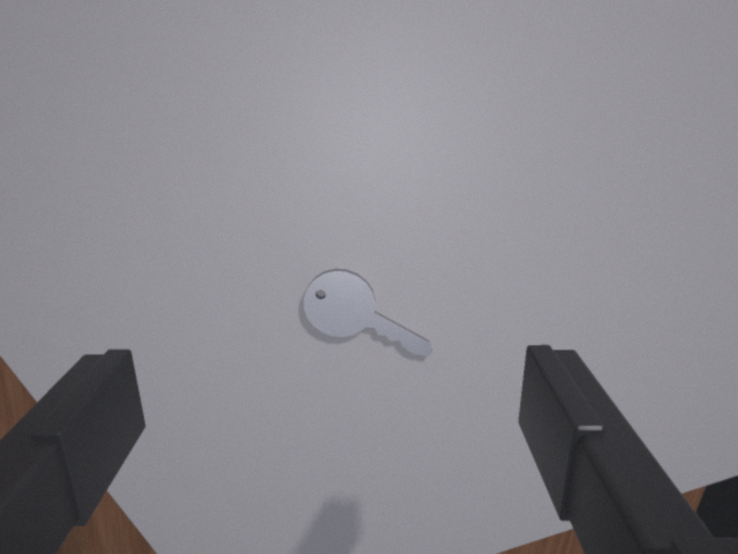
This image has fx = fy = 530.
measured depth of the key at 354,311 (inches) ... 8
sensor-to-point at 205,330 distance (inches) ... 8
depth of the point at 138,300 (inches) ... 8
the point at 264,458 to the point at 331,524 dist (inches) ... 2
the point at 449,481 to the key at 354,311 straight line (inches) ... 4
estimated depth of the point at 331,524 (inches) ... 10
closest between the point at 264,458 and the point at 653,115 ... point at 653,115
